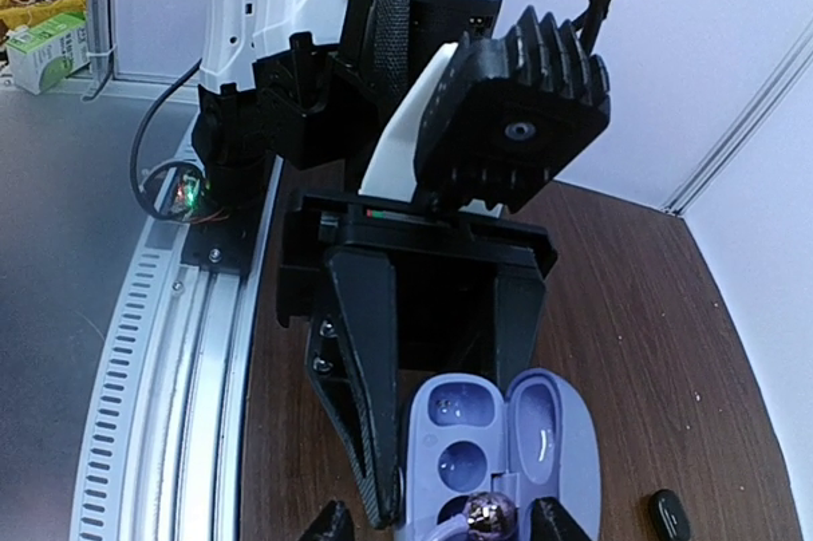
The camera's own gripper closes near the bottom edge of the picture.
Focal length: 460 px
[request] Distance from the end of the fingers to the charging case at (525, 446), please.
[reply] ~3.1 centimeters
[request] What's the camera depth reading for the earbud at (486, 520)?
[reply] ~9.7 centimeters
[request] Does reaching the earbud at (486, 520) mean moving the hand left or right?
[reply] right
